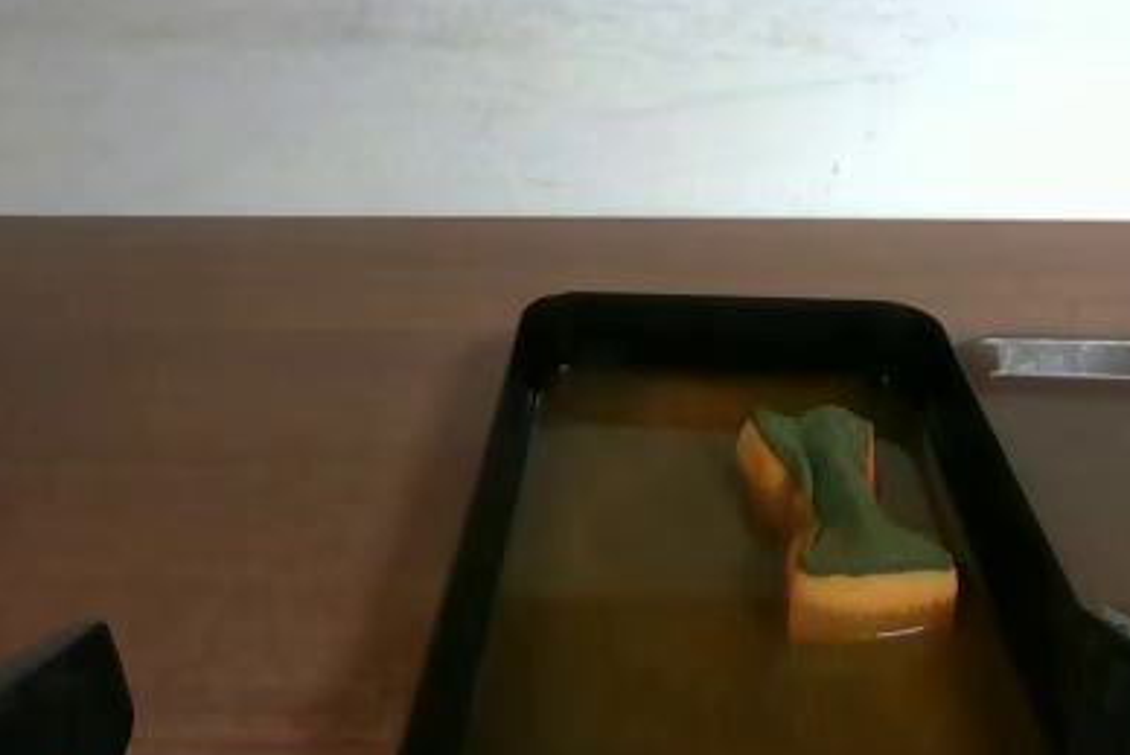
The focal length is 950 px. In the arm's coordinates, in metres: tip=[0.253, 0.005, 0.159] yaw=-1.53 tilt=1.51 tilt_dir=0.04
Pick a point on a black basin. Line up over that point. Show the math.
Black basin: at (467, 651)
Going straight down, the gripper lands: below the picture
Error right in the picture: about -0.040 m
Error up in the picture: about 0.145 m
Picture right, in the arm's axes = (cos(yaw), sin(yaw)) = (cos(-1.53), sin(-1.53)) = (0.041, -0.999)
Picture up, in the arm's axes = (-sin(yaw), cos(yaw)) = (0.999, 0.041)
Move = error right * picture right + error up * picture up = -0.040 * (0.041, -0.999) + 0.145 * (0.999, 0.041) = (0.143, 0.046) m
New position = tip + move = (0.253, 0.005) + (0.143, 0.046) = (0.396, 0.051) m
Distance to move = sqrt(0.143^2 + 0.046^2) = 0.150 m
Lined up before the move (within 0.02 m)? 0.150 >= 0.02, so no
